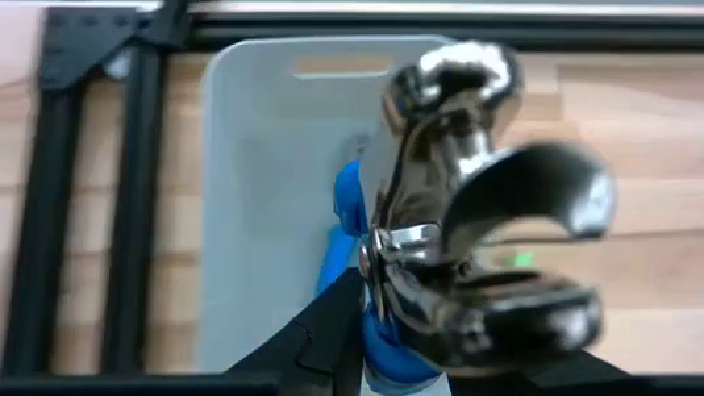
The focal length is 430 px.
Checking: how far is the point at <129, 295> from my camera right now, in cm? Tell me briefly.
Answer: The point at <129, 295> appears at a camera distance of 24.9cm.
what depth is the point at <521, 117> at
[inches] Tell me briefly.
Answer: The camera sees the point at <521, 117> at a depth of 12.0in.
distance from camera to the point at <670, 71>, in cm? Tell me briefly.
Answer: In this image, the depth of the point at <670, 71> is roughly 31.7cm.
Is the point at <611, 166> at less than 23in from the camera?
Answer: Yes
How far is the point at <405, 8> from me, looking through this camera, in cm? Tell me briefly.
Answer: The point at <405, 8> is at a depth of 31.1cm.
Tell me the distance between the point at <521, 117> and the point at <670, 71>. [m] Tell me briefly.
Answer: From the point at <521, 117> to the point at <670, 71> it is 0.125m.
